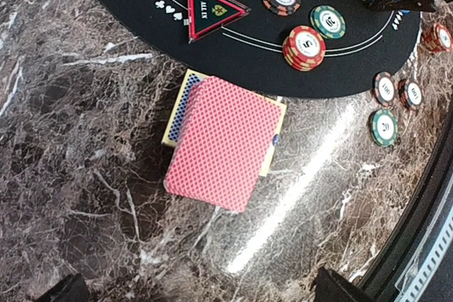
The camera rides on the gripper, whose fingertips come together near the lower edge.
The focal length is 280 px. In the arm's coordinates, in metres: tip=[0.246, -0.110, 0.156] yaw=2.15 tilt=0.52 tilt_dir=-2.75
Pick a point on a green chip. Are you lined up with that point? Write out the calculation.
Green chip: pixel (384, 123)
Going straight down, the gripper lands at: (182, 222)
Offset right in the picture: about 0.217 m
Offset up in the picture: about 0.089 m
Picture right, in the arm's axes = (cos(yaw), sin(yaw)) = (cos(2.15), sin(2.15)) = (-0.547, 0.837)
Picture up, in the arm's axes = (-sin(yaw), cos(yaw)) = (-0.837, -0.547)
Move = offset right * picture right + offset up * picture up = 0.217 * (-0.547, 0.837) + 0.089 * (-0.837, -0.547) = (-0.193, 0.133) m
Target = tip + move = (0.246, -0.110) + (-0.193, 0.133) = (0.053, 0.023) m
Distance to move = sqrt((-0.193)^2 + 0.133^2) = 0.234 m
Lined up (within 0.02 m)? 0.234 >= 0.02, so no
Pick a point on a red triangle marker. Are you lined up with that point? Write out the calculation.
Red triangle marker: pixel (211, 10)
Going straight down, the gripper lands at: (182, 222)
Offset right in the picture: about 0.028 m
Offset up in the picture: about 0.194 m
Picture right, in the arm's axes = (cos(yaw), sin(yaw)) = (cos(2.15), sin(2.15)) = (-0.547, 0.837)
Picture up, in the arm's axes = (-sin(yaw), cos(yaw)) = (-0.837, -0.547)
Move = offset right * picture right + offset up * picture up = 0.028 * (-0.547, 0.837) + 0.194 * (-0.837, -0.547) = (-0.178, -0.083) m
Target = tip + move = (0.246, -0.110) + (-0.178, -0.083) = (0.068, -0.193) m
Distance to move = sqrt((-0.178)^2 + (-0.083)^2) = 0.196 m
Lined up (within 0.02 m)? 0.196 >= 0.02, so no
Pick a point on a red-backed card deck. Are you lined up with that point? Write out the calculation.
Red-backed card deck: pixel (228, 131)
Going straight down, the gripper lands at: (182, 222)
Offset right in the picture: about 0.033 m
Offset up in the picture: about 0.074 m
Picture right, in the arm's axes = (cos(yaw), sin(yaw)) = (cos(2.15), sin(2.15)) = (-0.547, 0.837)
Picture up, in the arm's axes = (-sin(yaw), cos(yaw)) = (-0.837, -0.547)
Move = offset right * picture right + offset up * picture up = 0.033 * (-0.547, 0.837) + 0.074 * (-0.837, -0.547) = (-0.080, -0.013) m
Target = tip + move = (0.246, -0.110) + (-0.080, -0.013) = (0.166, -0.123) m
Distance to move = sqrt((-0.080)^2 + (-0.013)^2) = 0.081 m
Lined up (within 0.02 m)? 0.081 >= 0.02, so no
